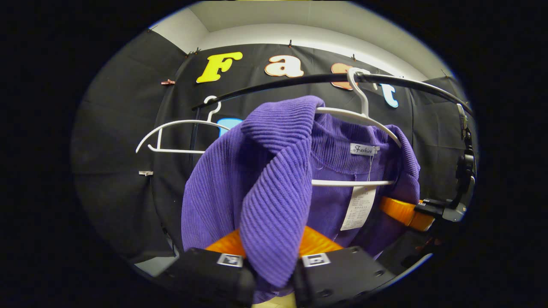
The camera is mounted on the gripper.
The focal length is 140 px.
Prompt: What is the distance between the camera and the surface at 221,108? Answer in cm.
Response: Roughly 68.9 cm.

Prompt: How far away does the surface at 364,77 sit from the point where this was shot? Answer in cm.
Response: Roughly 13.0 cm.

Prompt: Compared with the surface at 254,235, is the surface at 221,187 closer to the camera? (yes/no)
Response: No.

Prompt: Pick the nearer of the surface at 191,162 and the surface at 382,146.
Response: The surface at 382,146.

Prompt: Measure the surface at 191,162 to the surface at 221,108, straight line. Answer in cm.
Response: Roughly 41.9 cm.

